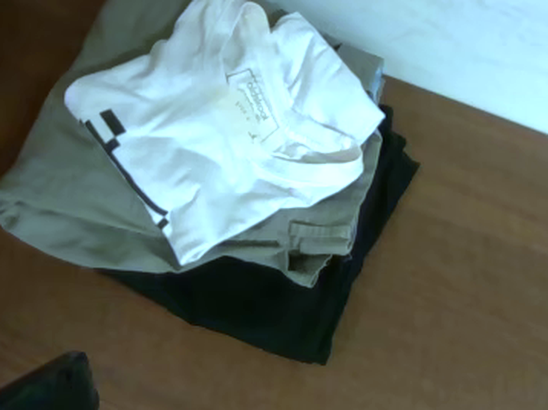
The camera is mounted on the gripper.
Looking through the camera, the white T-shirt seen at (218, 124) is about 40.4 centimetres away.
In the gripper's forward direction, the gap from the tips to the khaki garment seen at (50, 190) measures 27.1 centimetres.
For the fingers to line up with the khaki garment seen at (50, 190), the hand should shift 22.2 centimetres to the left.
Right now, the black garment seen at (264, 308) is 31.7 centimetres from the gripper tips.
